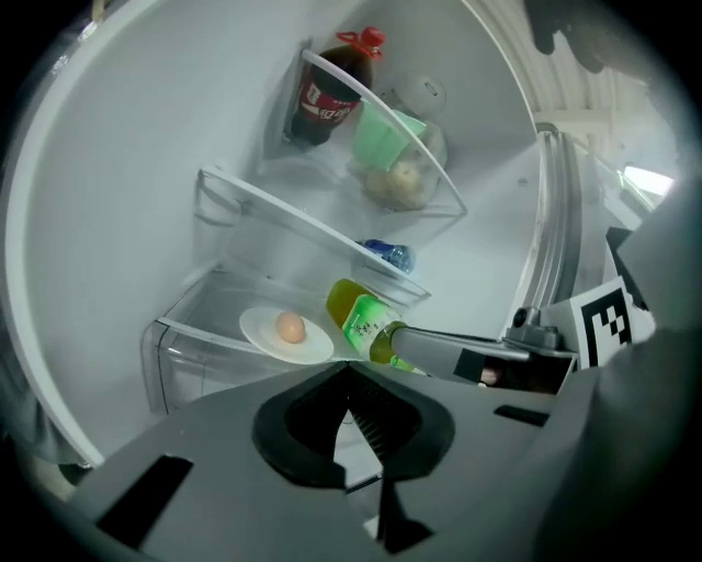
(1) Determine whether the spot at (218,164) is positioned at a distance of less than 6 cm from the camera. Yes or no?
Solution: No
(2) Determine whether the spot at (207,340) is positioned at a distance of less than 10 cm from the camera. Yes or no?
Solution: No
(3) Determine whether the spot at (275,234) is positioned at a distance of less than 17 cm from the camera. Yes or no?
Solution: No
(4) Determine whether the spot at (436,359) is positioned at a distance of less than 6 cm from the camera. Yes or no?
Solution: No
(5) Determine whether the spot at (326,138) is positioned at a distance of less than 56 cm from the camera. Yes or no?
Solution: Yes
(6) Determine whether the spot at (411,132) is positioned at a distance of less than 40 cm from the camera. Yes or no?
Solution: Yes
